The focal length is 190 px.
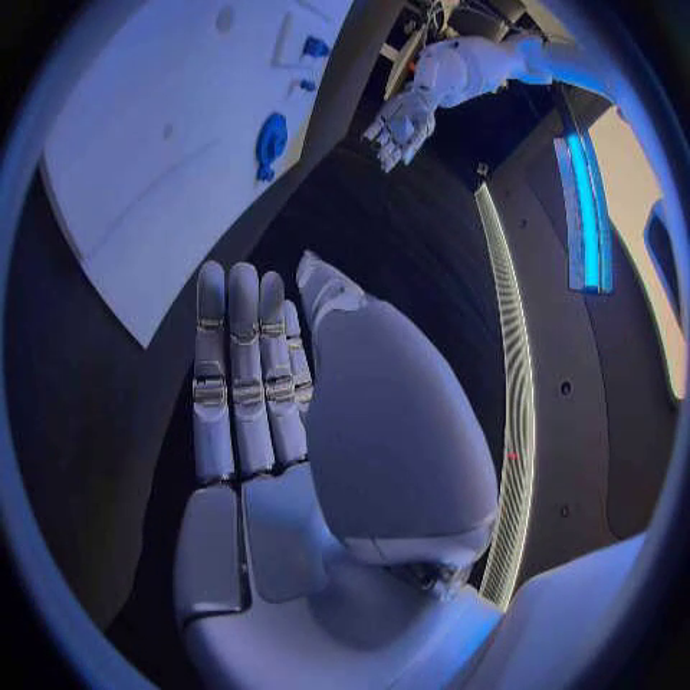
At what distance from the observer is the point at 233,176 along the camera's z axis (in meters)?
0.170

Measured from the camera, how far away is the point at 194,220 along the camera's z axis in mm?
146

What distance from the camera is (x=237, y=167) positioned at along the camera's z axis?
169mm

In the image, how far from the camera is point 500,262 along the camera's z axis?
5.201 ft

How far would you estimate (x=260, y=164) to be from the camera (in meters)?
0.207

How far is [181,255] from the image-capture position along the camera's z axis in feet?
0.489

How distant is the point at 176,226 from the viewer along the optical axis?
0.124 metres

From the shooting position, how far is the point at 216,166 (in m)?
0.135

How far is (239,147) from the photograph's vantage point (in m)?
0.151
